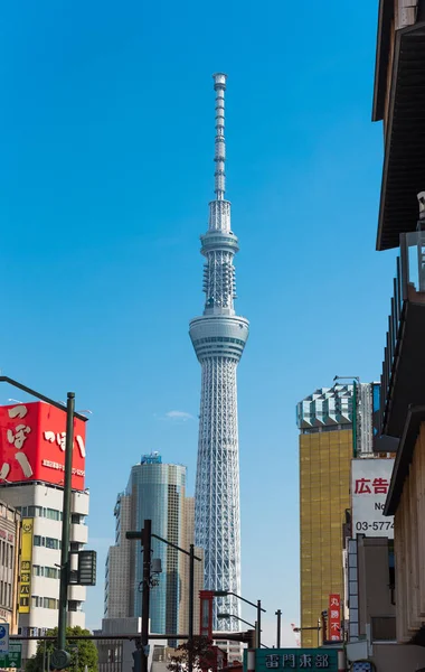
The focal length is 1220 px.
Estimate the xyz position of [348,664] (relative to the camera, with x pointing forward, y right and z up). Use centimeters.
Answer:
(4650, 517, -1249)

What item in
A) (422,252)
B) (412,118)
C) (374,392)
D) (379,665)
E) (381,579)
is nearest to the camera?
(422,252)

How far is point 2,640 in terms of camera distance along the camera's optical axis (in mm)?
31969

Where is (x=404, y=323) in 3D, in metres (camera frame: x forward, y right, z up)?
(20.50, 3.22, 0.22)

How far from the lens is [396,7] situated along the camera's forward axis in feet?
111

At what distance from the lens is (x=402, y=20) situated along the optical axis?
102 feet

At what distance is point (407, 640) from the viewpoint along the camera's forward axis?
34344 millimetres

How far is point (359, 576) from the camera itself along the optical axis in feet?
172

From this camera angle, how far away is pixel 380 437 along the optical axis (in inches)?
1944

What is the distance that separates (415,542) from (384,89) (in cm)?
1866

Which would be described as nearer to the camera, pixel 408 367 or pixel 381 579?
pixel 408 367

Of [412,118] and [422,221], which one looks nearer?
[422,221]

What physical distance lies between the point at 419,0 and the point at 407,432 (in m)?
10.3

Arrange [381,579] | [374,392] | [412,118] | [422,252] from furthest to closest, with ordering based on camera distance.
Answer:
[374,392]
[381,579]
[412,118]
[422,252]

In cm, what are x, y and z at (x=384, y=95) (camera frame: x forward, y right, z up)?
(4028, 566, 791)

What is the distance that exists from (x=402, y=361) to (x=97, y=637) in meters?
38.8

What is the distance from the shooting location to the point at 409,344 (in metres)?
21.6

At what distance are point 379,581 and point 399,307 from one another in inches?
1254

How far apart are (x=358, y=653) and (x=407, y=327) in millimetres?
26444

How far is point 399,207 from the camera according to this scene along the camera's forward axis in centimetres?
3225

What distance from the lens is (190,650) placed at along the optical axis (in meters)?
67.4

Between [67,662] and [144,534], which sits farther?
[144,534]

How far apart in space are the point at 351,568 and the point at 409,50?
36.3 metres
